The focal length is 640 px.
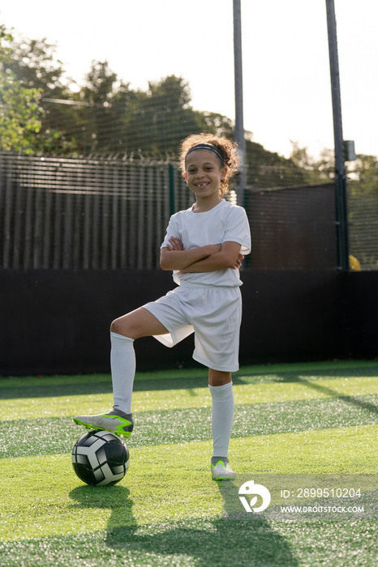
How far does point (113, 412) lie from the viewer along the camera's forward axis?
305 cm

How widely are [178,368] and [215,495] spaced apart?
6187mm

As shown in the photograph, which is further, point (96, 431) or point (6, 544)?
point (96, 431)

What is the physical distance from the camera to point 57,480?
324cm

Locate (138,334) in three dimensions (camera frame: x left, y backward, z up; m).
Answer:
(0.25, -3.15, -0.25)

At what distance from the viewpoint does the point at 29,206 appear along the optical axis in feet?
28.0

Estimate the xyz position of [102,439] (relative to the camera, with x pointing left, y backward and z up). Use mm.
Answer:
(425, -3156, -768)

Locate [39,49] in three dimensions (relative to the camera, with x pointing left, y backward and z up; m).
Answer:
(7.22, -30.95, 11.33)

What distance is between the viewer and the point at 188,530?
239 centimetres

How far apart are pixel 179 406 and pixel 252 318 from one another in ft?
12.1

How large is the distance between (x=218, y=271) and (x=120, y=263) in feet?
18.7

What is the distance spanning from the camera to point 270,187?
32.3 feet

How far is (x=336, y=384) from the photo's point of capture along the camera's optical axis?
7.23m

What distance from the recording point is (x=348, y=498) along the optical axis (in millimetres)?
2777

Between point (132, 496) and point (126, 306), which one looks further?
point (126, 306)

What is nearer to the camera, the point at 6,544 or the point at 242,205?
the point at 6,544

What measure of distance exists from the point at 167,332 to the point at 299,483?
3.19ft

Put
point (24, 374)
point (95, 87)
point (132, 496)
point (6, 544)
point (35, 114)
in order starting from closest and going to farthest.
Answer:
point (6, 544) → point (132, 496) → point (24, 374) → point (35, 114) → point (95, 87)

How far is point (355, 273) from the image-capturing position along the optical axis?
33.3 feet

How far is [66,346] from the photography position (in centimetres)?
845

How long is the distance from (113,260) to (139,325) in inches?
228

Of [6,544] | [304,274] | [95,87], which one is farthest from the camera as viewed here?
[95,87]

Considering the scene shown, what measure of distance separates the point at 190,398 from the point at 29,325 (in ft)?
9.47
